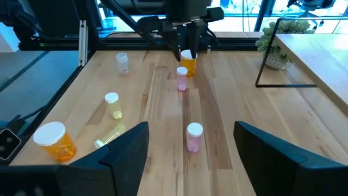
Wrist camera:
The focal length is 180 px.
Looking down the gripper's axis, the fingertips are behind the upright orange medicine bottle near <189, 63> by 400 mm.
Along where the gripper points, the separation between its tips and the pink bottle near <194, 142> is 168 mm.
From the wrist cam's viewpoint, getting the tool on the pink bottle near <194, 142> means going down.
